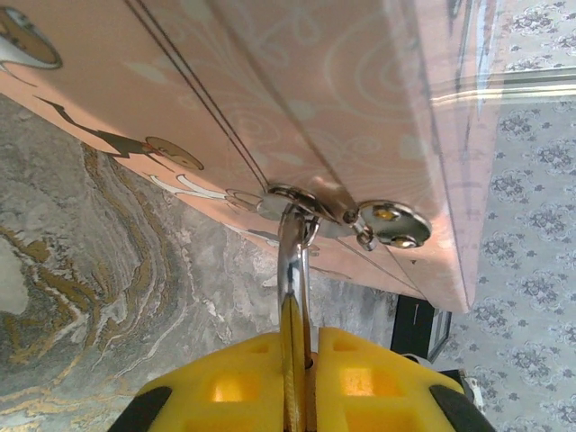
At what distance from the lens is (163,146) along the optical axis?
0.075 meters

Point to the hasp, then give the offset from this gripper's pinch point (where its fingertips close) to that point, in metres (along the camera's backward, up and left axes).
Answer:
(337, 211), offset (0.018, 0.036, -0.008)

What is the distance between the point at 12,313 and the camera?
0.265 feet

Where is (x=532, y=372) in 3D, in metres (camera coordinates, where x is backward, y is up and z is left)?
(-0.549, -0.245, -0.377)

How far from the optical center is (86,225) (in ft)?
0.305

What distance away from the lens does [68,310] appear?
9.2 cm

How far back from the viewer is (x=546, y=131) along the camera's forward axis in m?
0.619

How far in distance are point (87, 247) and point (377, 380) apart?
3.13 inches

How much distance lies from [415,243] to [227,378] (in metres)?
0.047

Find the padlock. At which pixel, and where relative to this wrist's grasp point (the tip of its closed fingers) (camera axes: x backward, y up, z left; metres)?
(294, 355), offset (0.027, 0.009, 0.001)

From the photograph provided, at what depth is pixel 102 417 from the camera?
0.340 feet

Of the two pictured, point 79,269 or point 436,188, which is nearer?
point 436,188

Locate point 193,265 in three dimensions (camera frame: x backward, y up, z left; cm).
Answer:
(-12.8, -1.8, 3.6)

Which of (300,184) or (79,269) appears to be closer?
(300,184)

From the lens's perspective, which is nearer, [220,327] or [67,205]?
[67,205]

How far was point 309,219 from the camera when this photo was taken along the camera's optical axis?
2.85 inches

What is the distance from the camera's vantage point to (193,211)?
12.5 cm

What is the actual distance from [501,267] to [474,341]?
13.5cm

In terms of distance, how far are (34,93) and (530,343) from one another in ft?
2.273
